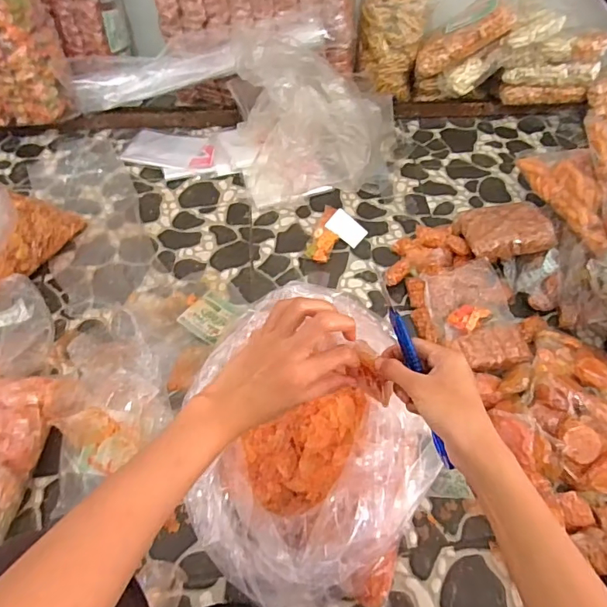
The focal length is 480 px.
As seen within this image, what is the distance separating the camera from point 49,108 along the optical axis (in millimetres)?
1035

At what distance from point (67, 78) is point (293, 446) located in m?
0.94

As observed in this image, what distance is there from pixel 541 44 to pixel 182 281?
3.095ft

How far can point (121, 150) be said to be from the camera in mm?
1092

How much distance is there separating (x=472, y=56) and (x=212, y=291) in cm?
78.5

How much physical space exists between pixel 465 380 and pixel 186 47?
3.371 ft

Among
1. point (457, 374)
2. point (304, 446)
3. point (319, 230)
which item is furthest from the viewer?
point (319, 230)

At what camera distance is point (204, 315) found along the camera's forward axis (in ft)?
2.86

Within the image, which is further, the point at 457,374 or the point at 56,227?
the point at 56,227

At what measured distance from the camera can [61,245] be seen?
939 mm

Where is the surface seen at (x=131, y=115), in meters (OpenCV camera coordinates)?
(-0.409, -0.450, 1.133)

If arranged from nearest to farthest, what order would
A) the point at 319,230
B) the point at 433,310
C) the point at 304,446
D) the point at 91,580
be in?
the point at 91,580 < the point at 304,446 < the point at 433,310 < the point at 319,230

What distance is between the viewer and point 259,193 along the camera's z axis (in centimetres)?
101.0

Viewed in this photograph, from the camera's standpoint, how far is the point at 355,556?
0.55m

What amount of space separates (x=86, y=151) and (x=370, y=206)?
637 mm

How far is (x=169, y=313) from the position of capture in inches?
34.38

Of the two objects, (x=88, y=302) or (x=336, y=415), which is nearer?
(x=336, y=415)

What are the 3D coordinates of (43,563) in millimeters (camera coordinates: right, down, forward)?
(-150, 150, 293)

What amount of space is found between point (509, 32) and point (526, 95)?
0.557 ft

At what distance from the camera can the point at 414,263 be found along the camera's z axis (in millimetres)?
890

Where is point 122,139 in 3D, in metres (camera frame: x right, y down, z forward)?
(-0.432, -0.393, 1.140)

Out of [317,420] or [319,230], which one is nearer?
[317,420]

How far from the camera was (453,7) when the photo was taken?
1.05 m
